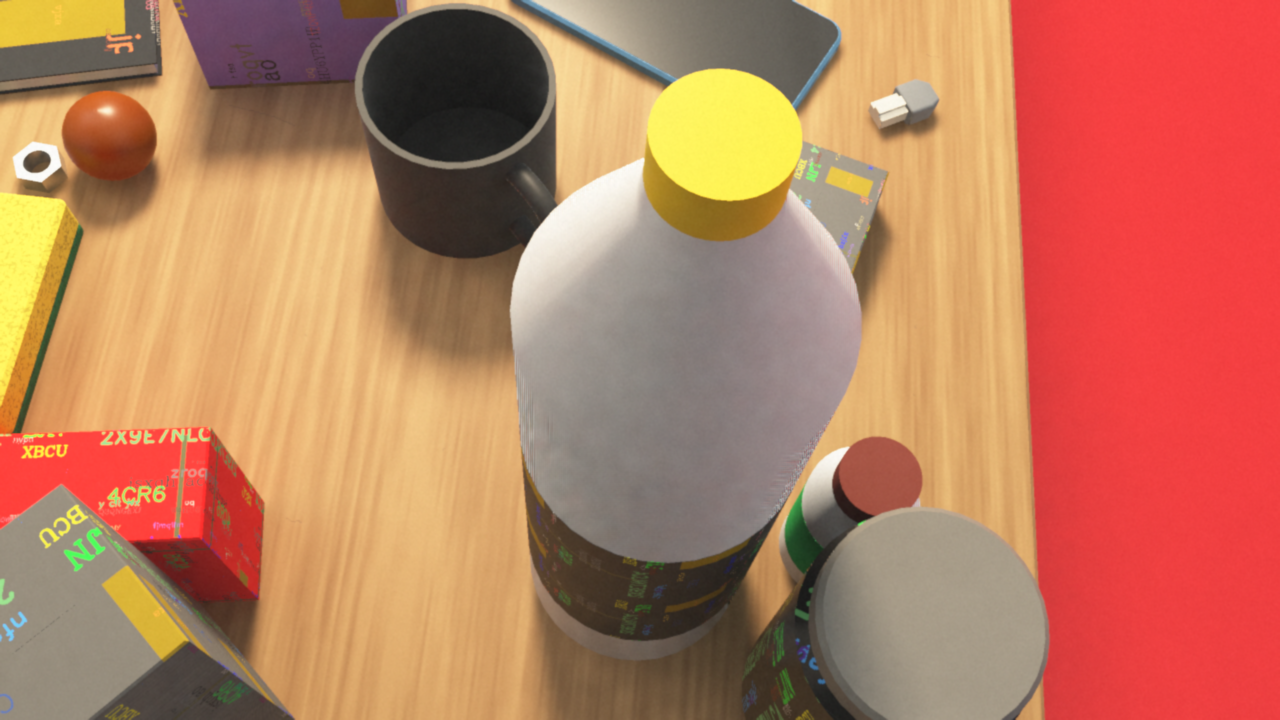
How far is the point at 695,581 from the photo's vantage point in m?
0.40

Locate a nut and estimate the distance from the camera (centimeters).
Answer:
[36,158], 58.2 centimeters

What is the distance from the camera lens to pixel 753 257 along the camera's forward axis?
262mm

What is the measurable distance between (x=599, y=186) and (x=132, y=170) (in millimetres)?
351

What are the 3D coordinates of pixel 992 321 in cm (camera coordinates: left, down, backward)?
(-16.2, -1.8, -58.2)

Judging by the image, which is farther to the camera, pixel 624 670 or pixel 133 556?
pixel 624 670

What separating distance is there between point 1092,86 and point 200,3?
1.11 meters

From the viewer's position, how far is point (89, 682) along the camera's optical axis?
0.34m

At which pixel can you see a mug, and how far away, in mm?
(461, 113), 606 mm

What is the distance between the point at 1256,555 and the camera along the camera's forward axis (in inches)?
46.99

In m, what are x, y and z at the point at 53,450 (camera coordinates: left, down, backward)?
(0.203, 0.031, -0.437)

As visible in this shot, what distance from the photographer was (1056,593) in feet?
3.83

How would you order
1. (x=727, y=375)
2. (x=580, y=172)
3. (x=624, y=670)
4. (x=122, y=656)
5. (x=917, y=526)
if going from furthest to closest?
1. (x=580, y=172)
2. (x=624, y=670)
3. (x=917, y=526)
4. (x=122, y=656)
5. (x=727, y=375)

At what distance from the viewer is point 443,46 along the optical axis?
0.56 metres

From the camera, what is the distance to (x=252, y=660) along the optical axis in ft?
1.65

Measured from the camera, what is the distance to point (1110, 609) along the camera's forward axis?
116.4cm

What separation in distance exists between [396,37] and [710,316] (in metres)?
0.32

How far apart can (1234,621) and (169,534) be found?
3.410 feet
